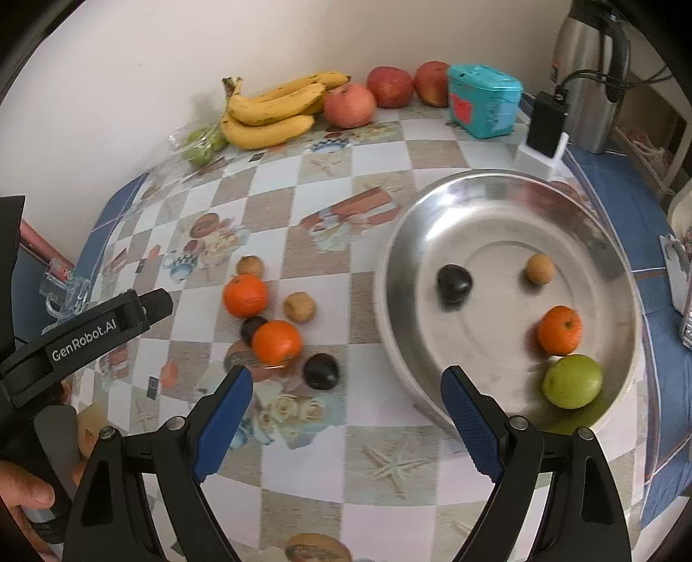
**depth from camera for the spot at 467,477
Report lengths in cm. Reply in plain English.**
Seen from the camera, the spot at 467,477 lies at a depth of 14cm.

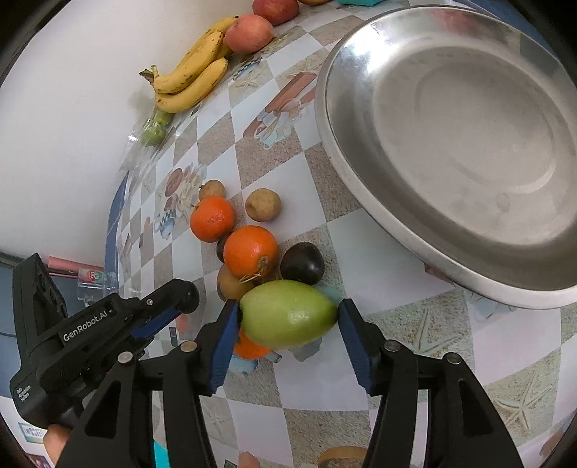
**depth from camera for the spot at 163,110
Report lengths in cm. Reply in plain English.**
Seen from the camera, the spot at 163,110 lies at a depth of 31cm.

